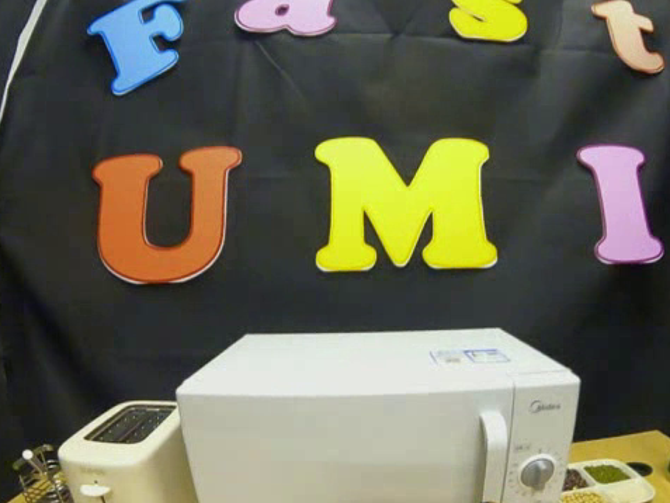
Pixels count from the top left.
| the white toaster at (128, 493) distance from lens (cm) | 35 |
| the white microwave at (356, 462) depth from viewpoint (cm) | 37 |
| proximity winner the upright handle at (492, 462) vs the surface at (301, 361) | upright handle at (492, 462) |
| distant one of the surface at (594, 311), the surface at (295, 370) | surface at (594, 311) |
